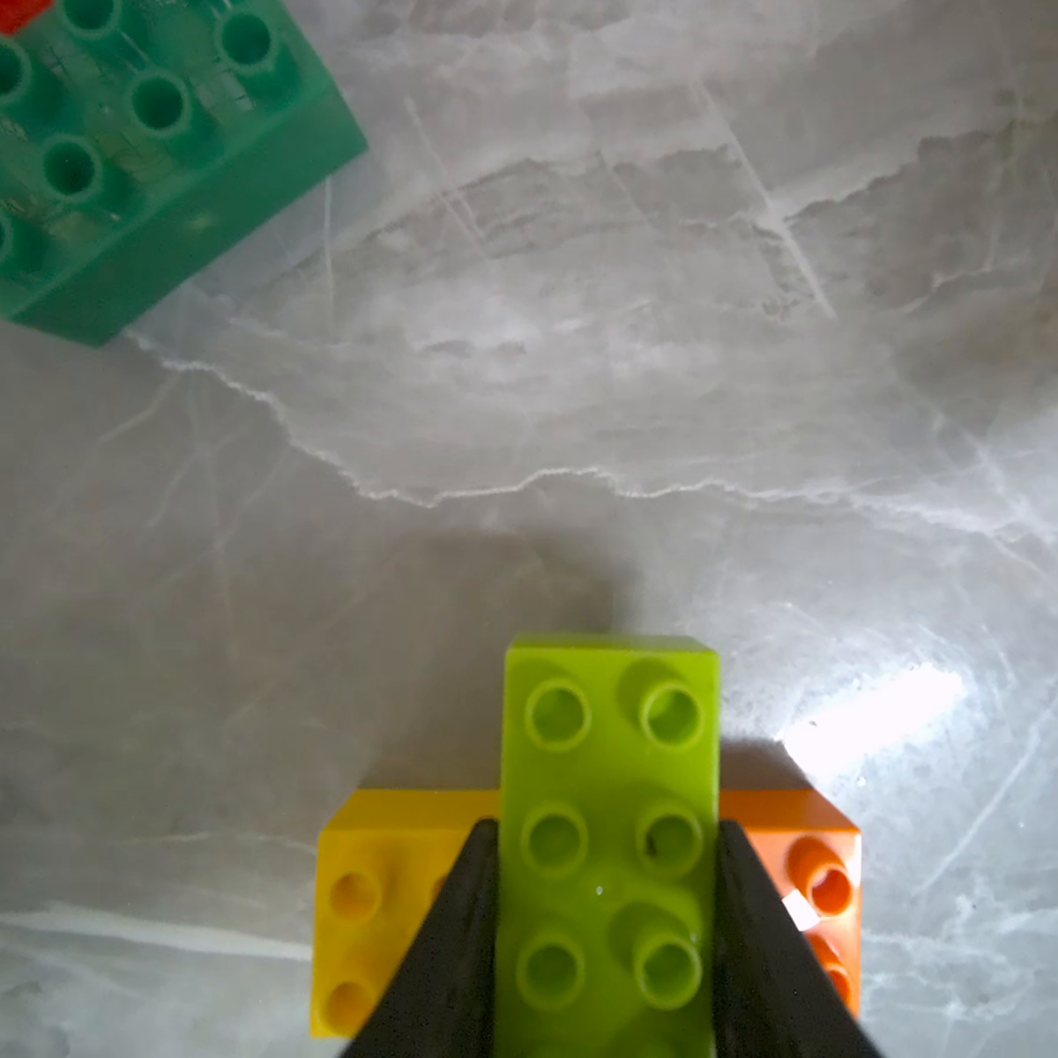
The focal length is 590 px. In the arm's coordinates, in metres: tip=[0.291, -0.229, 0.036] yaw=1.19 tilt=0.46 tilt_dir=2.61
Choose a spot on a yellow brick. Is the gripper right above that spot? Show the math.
Yellow brick: pixel (358, 897)
Where the gripper would land: (603, 858)
Offset right in the image ≈ -0.041 m
Offset up in the image ≈ -0.010 m
Image right, in the arm's axes = (cos(yaw), sin(yaw)) = (cos(1.19), sin(1.19)) = (0.372, 0.928)
Image up, in the arm's axes = (-sin(yaw), cos(yaw)) = (-0.928, 0.372)
Move = offset right × image right + offset up × image up = -0.041 × (0.372, 0.928) + (-0.010) × (-0.928, 0.372) = (-0.006, -0.042) m
Target = tip + move = (0.291, -0.229) + (-0.006, -0.042) = (0.285, -0.271) m
Length of the move = √((-0.006)² + (-0.042)²) = 0.042 m
Lined up (within 0.02 m)? 0.042 ≥ 0.02, so no
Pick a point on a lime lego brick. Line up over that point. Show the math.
Lime lego brick: pixel (608, 735)
Where the gripper would land: (603, 858)
Offset right in the image ≈ 0.001 m
Offset up in the image ≈ 0.023 m
Image right, in the arm's axes = (cos(yaw), sin(yaw)) = (cos(1.19), sin(1.19)) = (0.372, 0.928)
Image up, in the arm's axes = (-sin(yaw), cos(yaw)) = (-0.928, 0.372)
Move = offset right × image right + offset up × image up = 0.001 × (0.372, 0.928) + 0.023 × (-0.928, 0.372) = (-0.021, 0.009) m
Target = tip + move = (0.291, -0.229) + (-0.021, 0.009) = (0.270, -0.220) m
Length of the move = √((-0.021)² + 0.009²) = 0.023 m
Lined up before the move (within 0.02 m)? 0.023 ≥ 0.02, so no
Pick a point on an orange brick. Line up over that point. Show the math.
Orange brick: pixel (828, 884)
Where the gripper would land: (603, 858)
Offset right in the image ≈ 0.043 m
Offset up in the image ≈ -0.012 m
Image right, in the arm's axes = (cos(yaw), sin(yaw)) = (cos(1.19), sin(1.19)) = (0.372, 0.928)
Image up, in the arm's axes = (-sin(yaw), cos(yaw)) = (-0.928, 0.372)
Move = offset right × image right + offset up × image up = 0.043 × (0.372, 0.928) + (-0.012) × (-0.928, 0.372) = (0.027, 0.035) m
Target = tip + move = (0.291, -0.229) + (0.027, 0.035) = (0.318, -0.194) m
Length of the move = √(0.027² + 0.035²) = 0.044 m
Lined up before the move (within 0.02 m)? 0.044 ≥ 0.02, so no
